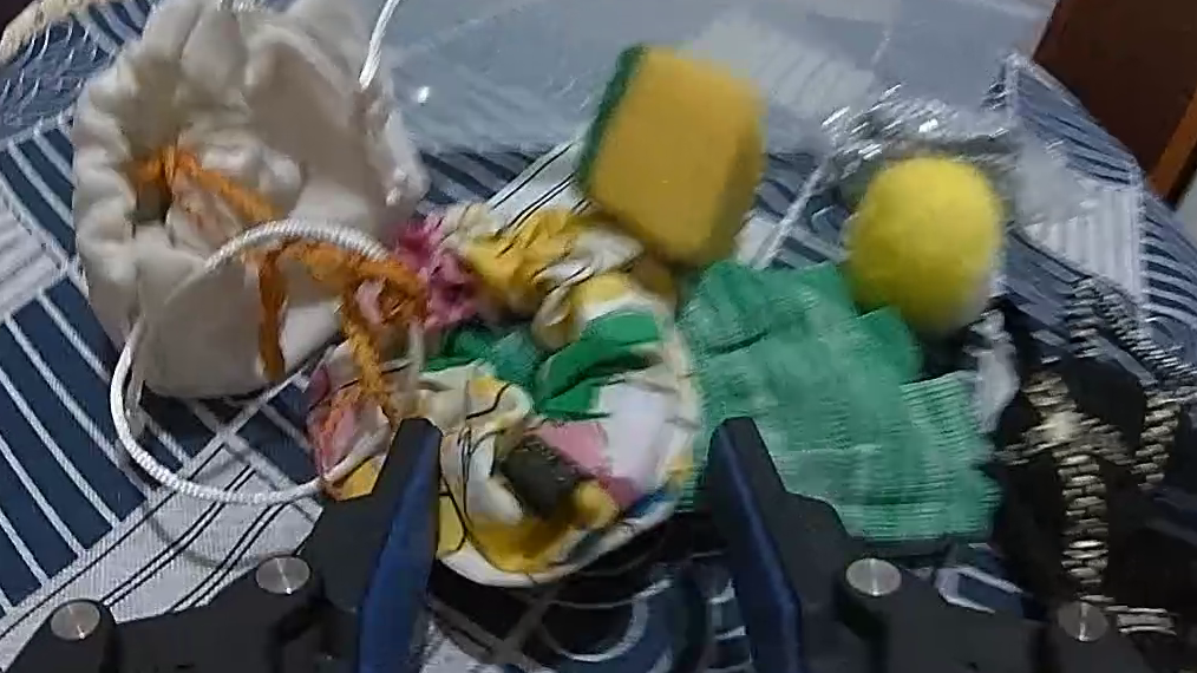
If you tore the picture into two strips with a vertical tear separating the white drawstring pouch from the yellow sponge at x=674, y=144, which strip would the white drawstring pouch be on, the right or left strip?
left
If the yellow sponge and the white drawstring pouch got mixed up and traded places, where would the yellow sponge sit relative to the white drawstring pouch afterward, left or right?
left
